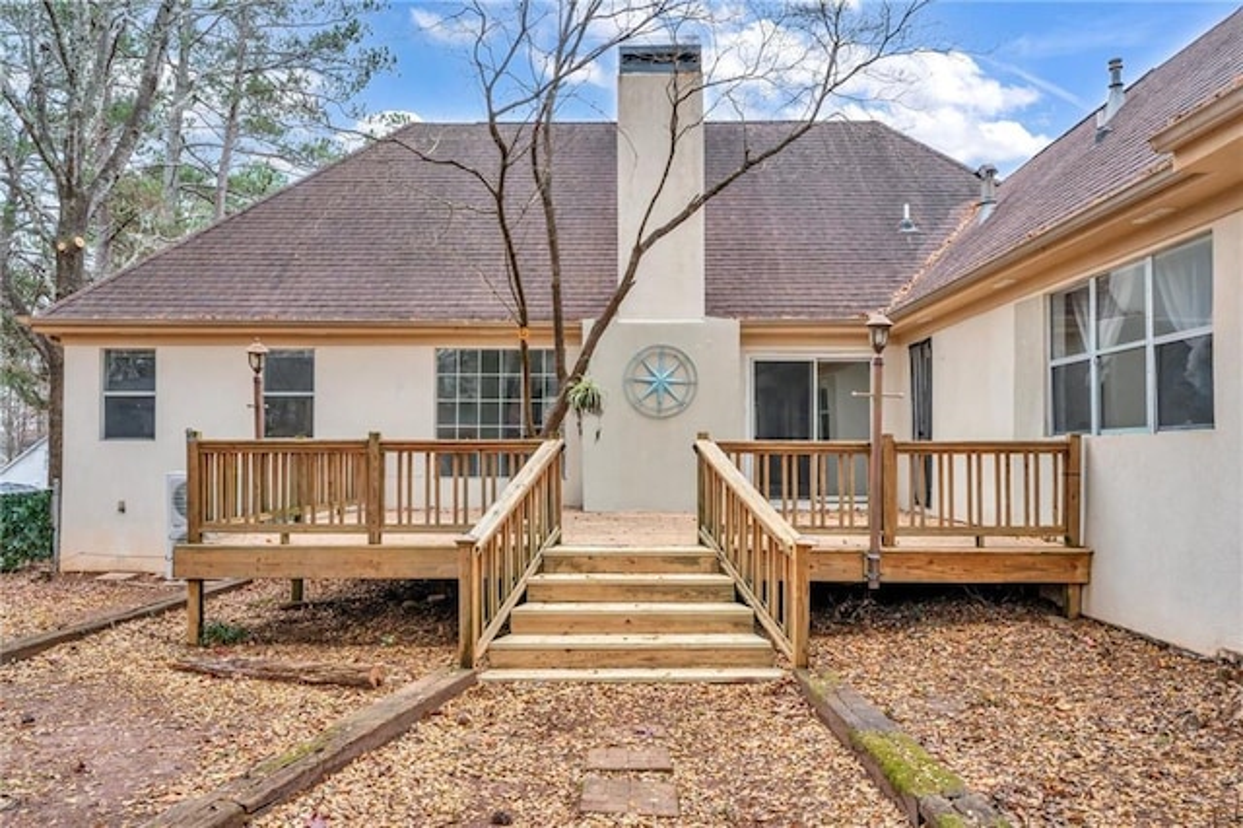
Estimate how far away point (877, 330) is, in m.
6.301
